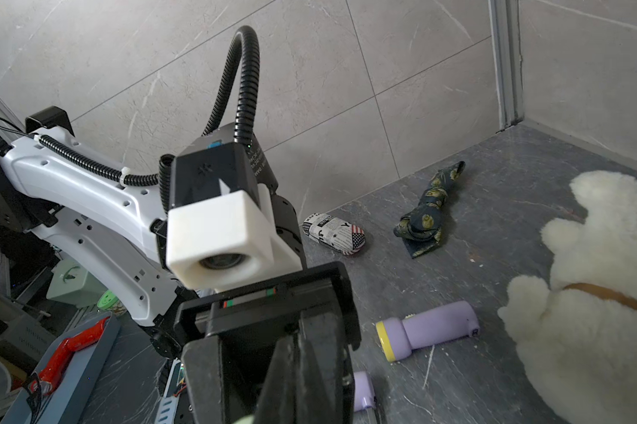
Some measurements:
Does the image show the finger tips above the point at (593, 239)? no
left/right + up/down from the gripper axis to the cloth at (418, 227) right by 20.2 cm / down by 19.0 cm
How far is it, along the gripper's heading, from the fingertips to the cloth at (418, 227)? about 35.4 cm
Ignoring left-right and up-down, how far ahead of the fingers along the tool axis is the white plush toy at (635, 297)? about 12.3 cm
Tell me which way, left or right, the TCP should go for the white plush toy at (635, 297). right
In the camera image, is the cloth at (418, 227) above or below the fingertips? above
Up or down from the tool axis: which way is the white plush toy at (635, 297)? down
